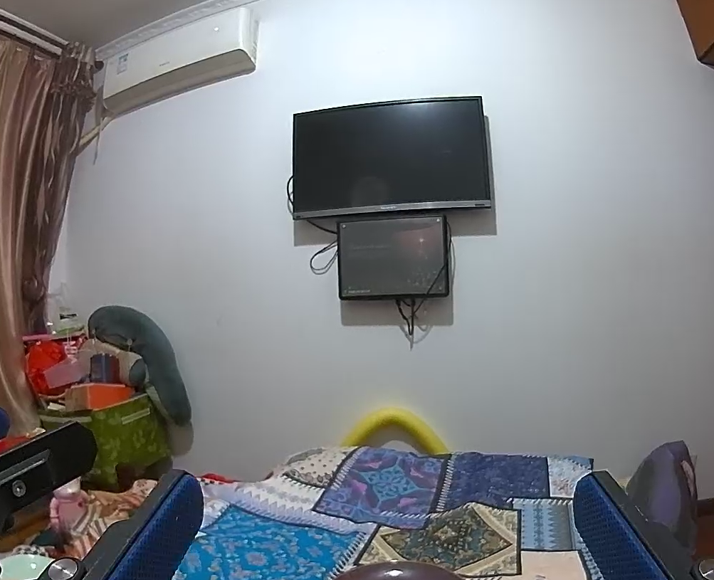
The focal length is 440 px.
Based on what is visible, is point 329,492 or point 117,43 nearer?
point 329,492

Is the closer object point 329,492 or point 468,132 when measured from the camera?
point 329,492

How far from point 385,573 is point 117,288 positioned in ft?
6.171

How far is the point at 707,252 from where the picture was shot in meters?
1.332

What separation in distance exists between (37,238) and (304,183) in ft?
4.499

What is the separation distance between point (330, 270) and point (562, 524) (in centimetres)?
125.1

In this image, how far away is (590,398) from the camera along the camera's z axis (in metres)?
1.431

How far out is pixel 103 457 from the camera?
4.467 feet

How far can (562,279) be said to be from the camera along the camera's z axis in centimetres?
147.3

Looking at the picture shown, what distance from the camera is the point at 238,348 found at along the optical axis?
174.0 cm

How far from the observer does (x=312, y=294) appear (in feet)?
5.514

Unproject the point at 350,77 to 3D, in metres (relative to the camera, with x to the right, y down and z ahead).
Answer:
(-0.038, -0.885, 1.676)

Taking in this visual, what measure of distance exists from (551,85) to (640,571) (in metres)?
1.825

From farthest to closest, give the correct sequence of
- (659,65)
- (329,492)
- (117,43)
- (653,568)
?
(117,43), (659,65), (329,492), (653,568)

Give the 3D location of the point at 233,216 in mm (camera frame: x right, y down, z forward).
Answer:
(-512, -312, 1768)

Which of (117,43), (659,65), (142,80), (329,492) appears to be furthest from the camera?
(117,43)

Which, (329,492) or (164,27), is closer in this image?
(329,492)

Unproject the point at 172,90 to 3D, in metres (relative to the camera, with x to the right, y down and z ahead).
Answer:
(-0.903, -1.003, 1.878)

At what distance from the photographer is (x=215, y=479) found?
107.5 centimetres

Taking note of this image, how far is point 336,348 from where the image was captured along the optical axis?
1.652 meters

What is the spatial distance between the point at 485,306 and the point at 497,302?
4.9 cm

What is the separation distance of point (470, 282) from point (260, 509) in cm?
111.3

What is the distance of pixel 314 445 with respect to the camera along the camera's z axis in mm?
1659
